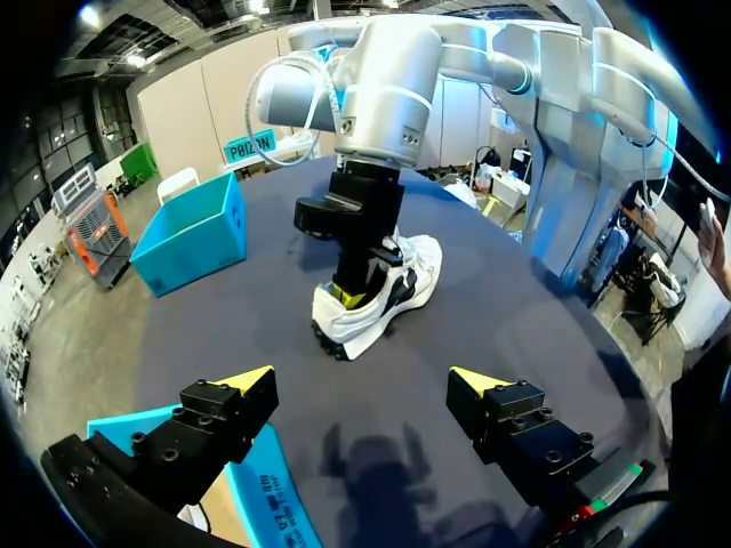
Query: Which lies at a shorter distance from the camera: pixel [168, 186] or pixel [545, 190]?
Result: Pixel [545, 190].
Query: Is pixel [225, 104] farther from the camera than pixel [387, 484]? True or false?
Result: True.
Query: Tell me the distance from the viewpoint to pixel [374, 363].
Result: 0.35m.
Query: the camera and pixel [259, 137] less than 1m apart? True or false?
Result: False.
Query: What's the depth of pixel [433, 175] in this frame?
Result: 2.61m.
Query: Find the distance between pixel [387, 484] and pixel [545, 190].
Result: 0.93m.
